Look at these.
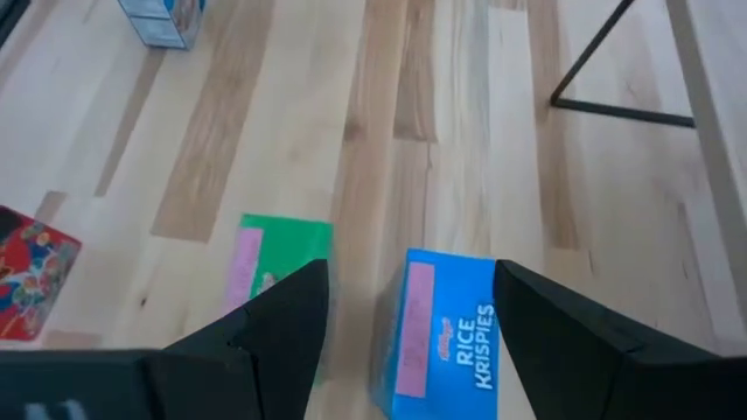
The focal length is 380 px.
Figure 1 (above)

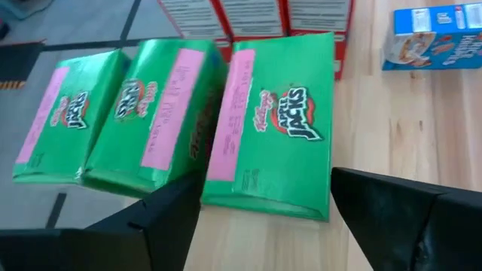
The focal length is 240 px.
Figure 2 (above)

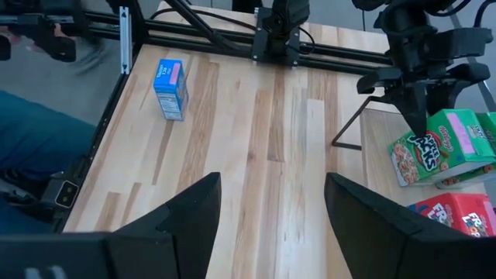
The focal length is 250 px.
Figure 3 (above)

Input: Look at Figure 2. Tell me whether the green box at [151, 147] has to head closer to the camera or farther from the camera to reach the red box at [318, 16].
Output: farther
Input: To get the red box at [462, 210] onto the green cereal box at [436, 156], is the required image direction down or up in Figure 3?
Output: up
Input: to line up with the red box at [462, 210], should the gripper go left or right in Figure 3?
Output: right
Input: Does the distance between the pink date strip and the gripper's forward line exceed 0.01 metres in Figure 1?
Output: Yep
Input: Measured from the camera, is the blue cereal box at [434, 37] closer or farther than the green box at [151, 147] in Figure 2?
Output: farther
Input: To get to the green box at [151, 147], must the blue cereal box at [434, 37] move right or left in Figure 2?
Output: left
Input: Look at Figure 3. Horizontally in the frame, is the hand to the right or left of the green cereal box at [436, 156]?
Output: left
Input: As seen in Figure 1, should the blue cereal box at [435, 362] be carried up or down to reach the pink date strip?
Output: up
